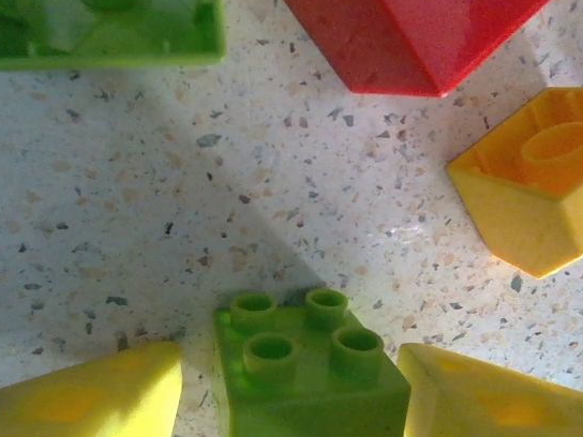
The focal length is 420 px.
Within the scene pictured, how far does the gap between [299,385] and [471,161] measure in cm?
6.1

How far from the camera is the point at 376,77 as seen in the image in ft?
0.23

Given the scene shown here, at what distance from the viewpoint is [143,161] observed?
7.9 centimetres

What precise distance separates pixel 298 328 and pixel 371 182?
35 mm

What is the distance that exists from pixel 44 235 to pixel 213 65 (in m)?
0.05

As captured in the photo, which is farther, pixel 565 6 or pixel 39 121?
pixel 565 6

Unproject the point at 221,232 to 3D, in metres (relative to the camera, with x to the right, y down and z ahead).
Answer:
(-0.015, 0.003, 0.087)

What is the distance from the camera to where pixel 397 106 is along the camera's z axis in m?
0.09

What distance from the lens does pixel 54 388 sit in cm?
7.0

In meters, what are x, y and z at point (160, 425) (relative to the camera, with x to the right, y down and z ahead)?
(-0.026, 0.040, 0.081)

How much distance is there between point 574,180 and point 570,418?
37mm

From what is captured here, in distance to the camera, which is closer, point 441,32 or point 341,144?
point 441,32

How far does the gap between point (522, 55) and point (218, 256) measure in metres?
0.08

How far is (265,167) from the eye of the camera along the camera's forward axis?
3.37 inches

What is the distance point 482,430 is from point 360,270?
4.5cm

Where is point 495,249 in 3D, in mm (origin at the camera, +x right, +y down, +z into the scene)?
(49, 7, 102)

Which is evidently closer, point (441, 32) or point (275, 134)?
point (441, 32)

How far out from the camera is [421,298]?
106 millimetres

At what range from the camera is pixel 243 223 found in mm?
88

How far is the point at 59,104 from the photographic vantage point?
2.85 inches

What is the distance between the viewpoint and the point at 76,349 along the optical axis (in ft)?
0.28
